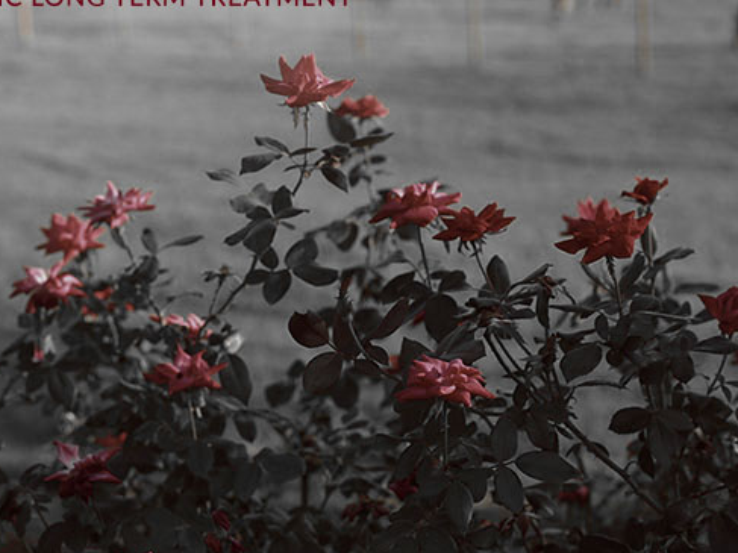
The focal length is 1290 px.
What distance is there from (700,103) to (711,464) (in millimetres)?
11029

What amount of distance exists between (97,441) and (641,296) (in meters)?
0.90

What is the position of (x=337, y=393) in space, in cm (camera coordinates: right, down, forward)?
(-5, 17, 188)

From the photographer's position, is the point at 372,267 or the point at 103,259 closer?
the point at 372,267

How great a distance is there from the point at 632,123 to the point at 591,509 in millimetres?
9813

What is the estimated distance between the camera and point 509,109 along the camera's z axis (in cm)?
1258

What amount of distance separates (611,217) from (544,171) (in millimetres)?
7984

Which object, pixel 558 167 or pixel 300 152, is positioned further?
pixel 558 167

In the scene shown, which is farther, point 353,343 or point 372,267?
point 372,267

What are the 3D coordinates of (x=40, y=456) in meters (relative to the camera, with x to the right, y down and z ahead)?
(-1.00, 0.55, 3.91)

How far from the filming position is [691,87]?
13.3 meters

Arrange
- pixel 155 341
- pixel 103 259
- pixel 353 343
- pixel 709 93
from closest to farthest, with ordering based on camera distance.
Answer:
pixel 353 343, pixel 155 341, pixel 103 259, pixel 709 93

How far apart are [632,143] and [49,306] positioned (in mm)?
9375

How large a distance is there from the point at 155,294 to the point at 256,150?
8.34 meters

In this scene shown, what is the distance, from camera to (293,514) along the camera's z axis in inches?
71.6

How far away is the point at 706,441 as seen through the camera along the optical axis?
5.58ft

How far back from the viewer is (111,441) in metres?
1.93

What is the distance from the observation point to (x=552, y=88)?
44.9ft

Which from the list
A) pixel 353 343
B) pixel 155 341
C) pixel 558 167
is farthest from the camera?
pixel 558 167

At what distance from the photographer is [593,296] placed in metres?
1.88

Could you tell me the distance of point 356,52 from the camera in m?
17.7

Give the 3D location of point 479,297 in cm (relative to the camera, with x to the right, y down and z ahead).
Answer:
(12, 2, 147)

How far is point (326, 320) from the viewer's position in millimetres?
1766
